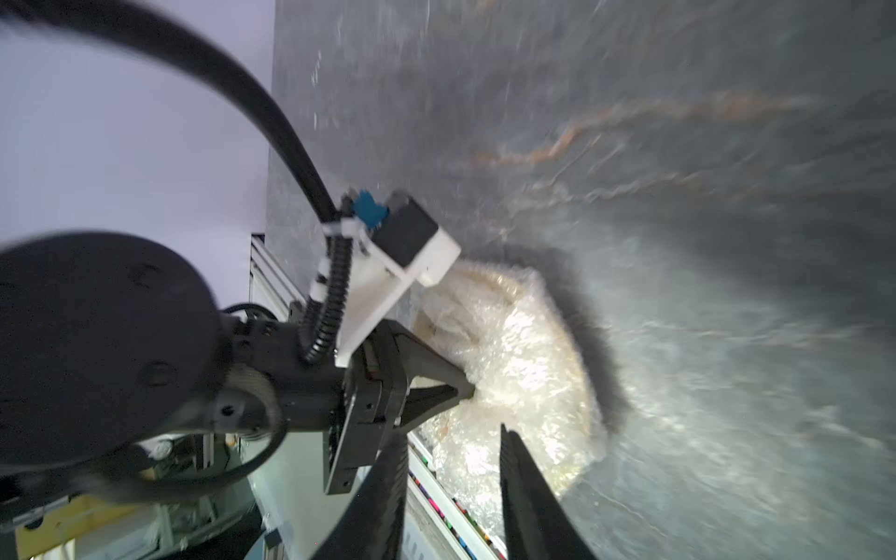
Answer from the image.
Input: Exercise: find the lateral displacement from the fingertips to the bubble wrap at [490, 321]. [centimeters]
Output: It's 2.8 centimeters right.
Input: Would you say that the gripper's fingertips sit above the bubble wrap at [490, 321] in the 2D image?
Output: No.
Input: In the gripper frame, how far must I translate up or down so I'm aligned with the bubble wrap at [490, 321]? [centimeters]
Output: You'd move 3.1 centimeters down.
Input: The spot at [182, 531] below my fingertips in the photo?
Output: Yes.
